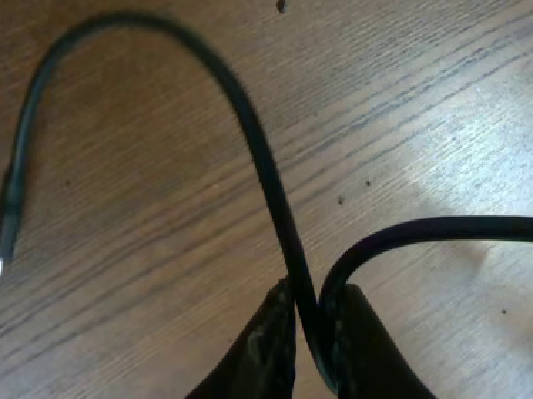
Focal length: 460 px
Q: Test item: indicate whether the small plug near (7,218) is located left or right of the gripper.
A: left
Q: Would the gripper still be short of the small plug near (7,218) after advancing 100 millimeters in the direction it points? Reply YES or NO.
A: NO
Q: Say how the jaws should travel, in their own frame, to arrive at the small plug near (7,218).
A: 116 millimeters to the left, then 28 millimeters down, then 69 millimeters forward
